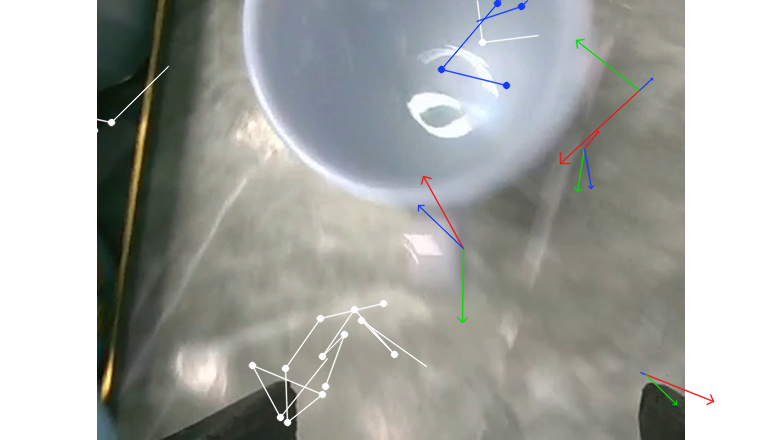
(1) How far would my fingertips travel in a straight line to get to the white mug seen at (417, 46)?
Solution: 12.1 cm
